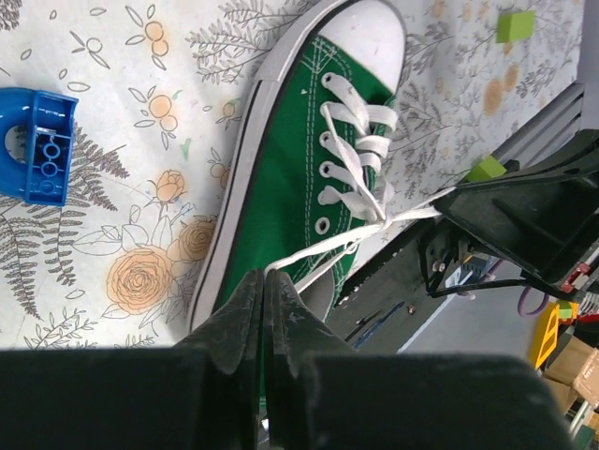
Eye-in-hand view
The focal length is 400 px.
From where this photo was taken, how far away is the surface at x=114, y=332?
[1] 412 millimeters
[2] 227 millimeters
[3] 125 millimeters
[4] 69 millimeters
[2] 227 millimeters
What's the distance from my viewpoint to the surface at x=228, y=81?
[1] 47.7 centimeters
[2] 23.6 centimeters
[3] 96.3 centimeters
[2] 23.6 centimeters
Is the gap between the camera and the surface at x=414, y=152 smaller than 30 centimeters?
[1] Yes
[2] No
[2] No
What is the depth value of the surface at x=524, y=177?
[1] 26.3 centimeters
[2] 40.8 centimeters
[1] 26.3 centimeters
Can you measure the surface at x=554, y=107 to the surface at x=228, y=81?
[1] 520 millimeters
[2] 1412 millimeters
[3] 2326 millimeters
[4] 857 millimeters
[1] 520 millimeters
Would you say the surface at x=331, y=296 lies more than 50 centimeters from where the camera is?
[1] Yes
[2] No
[2] No
